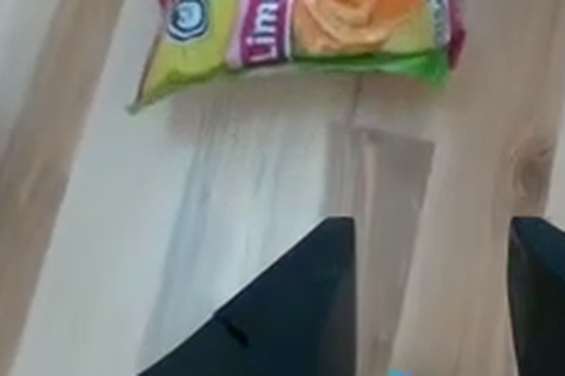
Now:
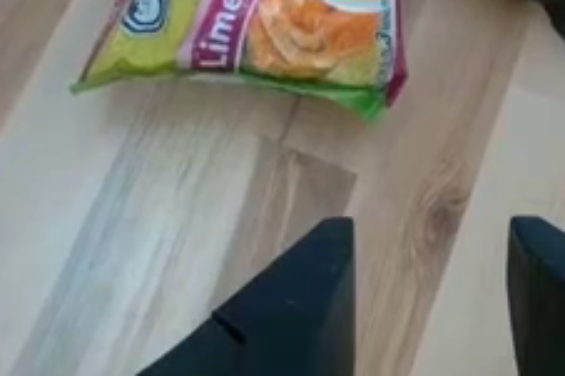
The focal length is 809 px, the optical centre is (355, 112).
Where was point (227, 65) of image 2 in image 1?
[278, 56]
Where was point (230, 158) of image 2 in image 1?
[301, 148]
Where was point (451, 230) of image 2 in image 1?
[543, 183]
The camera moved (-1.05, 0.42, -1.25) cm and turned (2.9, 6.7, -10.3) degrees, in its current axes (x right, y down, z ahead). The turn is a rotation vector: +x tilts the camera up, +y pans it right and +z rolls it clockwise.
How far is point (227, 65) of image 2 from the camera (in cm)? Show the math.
Match in image 1: (278, 56)
Lens distortion: small
Without the rotation = (278, 56) rotated by (-2.9, -6.7, 10.3) degrees = (190, 75)
Disparity in x = 190 - 227 = -37 px
Pixels from centre = 190 - 355 = -165 px
Depth = (focal length * move right - pixels from centre * move ahead) / disparity = (809 * (-1.05) - (-165) * (-1.25)) / (-37) = (-849.45 - 206.25) / (-37) = -1055.7 / (-37) = 28.5 cm
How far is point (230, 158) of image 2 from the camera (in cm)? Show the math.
Match in image 1: (301, 148)
Lens distortion: small
Without the rotation = (301, 148) rotated by (-2.9, -6.7, 10.3) degrees = (196, 171)
Disparity in x = 196 - 230 = -34 px
Pixels from centre = 196 - 355 = -159 px
Depth = (focal length * move right - pixels from centre * move ahead) / disparity = (809 * (-1.05) - (-159) * (-1.25)) / (-34) = (-849.45 - 198.75) / (-34) = -1048.2 / (-34) = 30.8 cm
